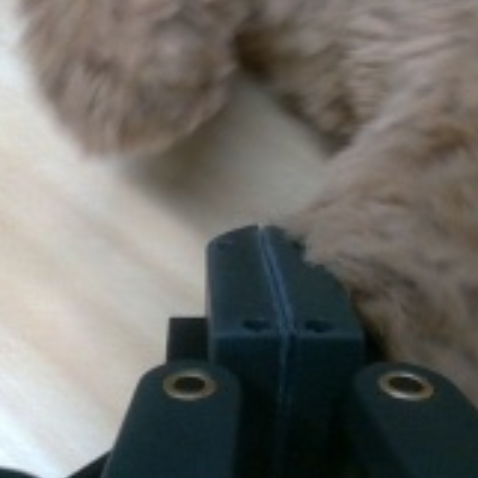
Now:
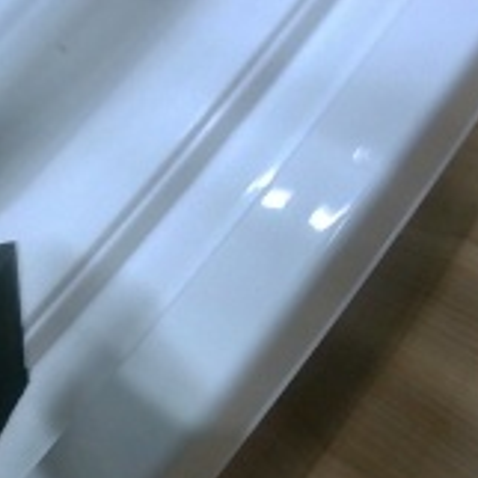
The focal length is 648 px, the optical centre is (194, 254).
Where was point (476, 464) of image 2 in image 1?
out of view
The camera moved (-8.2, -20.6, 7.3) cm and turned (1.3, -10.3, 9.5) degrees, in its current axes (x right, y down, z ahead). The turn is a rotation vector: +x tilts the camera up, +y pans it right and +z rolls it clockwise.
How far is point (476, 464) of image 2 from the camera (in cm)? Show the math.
In image 1: out of view, so can't triangulate
Depth by eye ≈ 19.4 cm
